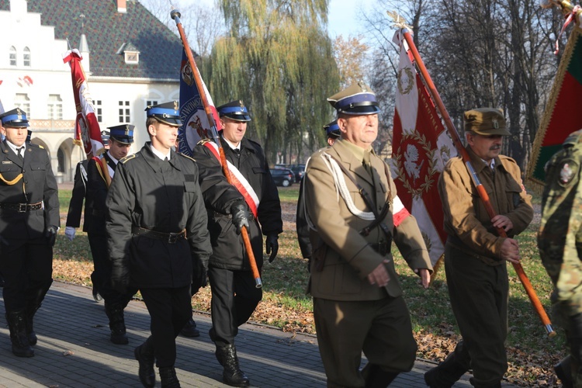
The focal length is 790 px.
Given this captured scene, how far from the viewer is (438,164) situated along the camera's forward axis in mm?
6477

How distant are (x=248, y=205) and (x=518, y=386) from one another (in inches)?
104

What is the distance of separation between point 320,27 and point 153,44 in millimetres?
32182

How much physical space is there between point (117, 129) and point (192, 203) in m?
2.84

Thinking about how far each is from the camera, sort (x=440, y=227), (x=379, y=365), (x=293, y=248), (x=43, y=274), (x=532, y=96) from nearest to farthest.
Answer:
(x=379, y=365)
(x=440, y=227)
(x=43, y=274)
(x=293, y=248)
(x=532, y=96)

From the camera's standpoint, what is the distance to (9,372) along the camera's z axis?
681 cm

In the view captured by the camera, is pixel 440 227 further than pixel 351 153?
Yes

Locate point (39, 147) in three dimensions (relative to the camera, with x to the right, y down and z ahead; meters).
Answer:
(-2.63, -0.48, 8.25)

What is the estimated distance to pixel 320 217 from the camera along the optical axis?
4488mm

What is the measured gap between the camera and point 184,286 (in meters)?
5.97

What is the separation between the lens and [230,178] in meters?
6.77

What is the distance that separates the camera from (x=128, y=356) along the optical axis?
7.36 meters

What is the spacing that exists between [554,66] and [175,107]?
104 feet

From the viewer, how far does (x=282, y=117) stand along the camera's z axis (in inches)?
1602

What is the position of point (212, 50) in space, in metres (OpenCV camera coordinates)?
(-4.00, -7.27, 39.94)

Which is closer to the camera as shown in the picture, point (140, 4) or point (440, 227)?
point (440, 227)

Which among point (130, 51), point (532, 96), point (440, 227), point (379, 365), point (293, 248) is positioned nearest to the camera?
point (379, 365)

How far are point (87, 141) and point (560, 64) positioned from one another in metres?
5.67

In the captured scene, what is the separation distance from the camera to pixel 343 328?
455 cm

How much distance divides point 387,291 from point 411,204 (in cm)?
237

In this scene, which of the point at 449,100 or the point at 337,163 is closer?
the point at 337,163

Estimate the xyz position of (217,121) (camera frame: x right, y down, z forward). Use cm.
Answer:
(-69, -68, 738)

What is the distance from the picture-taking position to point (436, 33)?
3772 centimetres
